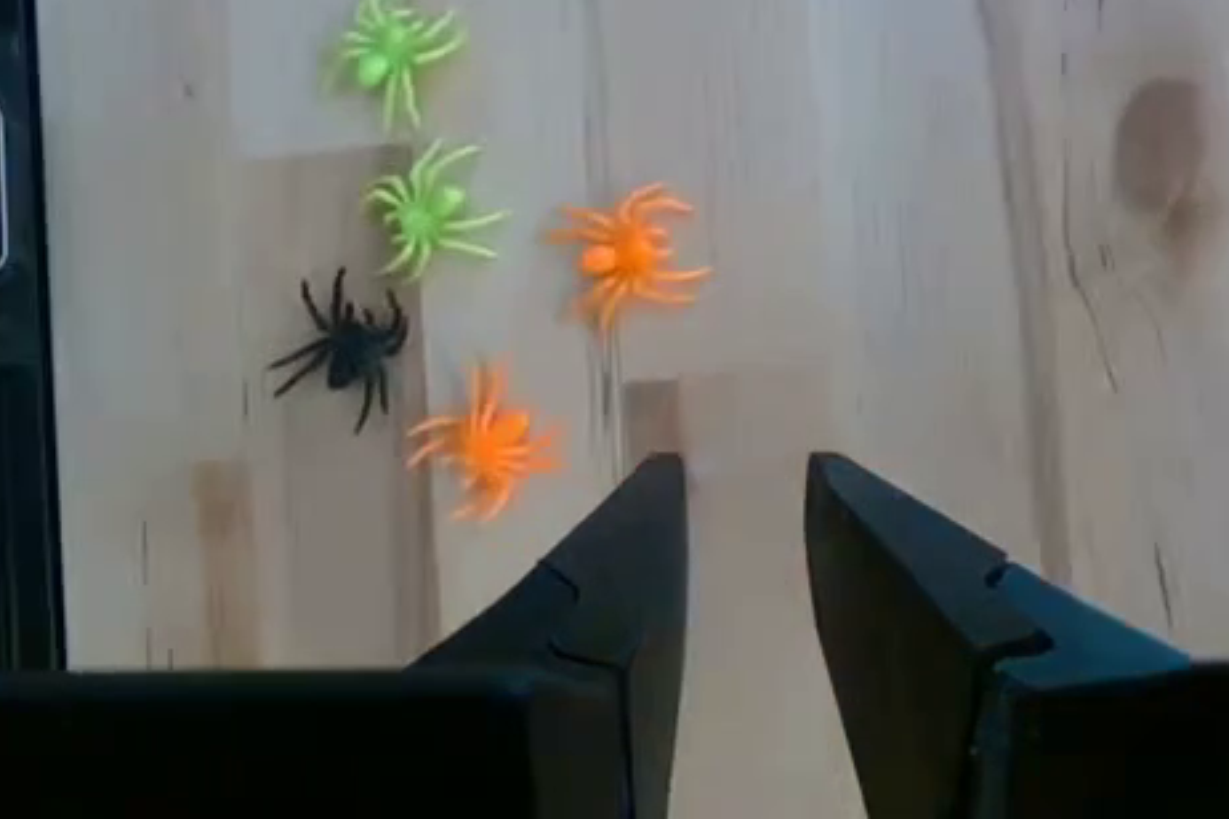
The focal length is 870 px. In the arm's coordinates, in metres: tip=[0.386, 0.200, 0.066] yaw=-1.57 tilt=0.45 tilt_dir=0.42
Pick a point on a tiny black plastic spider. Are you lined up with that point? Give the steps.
Tiny black plastic spider: at (352, 349)
Where the gripper would land: (787, 447)
Gap right in the image ≈ -0.096 m
Gap up in the image ≈ 0.021 m
Image right, in the arm's axes = (cos(yaw), sin(yaw)) = (cos(-1.57), sin(-1.57)) = (0.001, -1.000)
Image up, in the arm's axes = (-sin(yaw), cos(yaw)) = (1.000, 0.001)
Move = gap right × image right + gap up × image up = -0.096 × (0.001, -1.000) + 0.021 × (1.000, 0.001) = (0.021, 0.096) m
Goal = tip + move = (0.386, 0.200) + (0.021, 0.096) = (0.407, 0.296) m
Distance to move = √(0.021² + 0.096²) = 0.098 m
Lined up (within 0.02 m)? 0.098 ≥ 0.02, so no
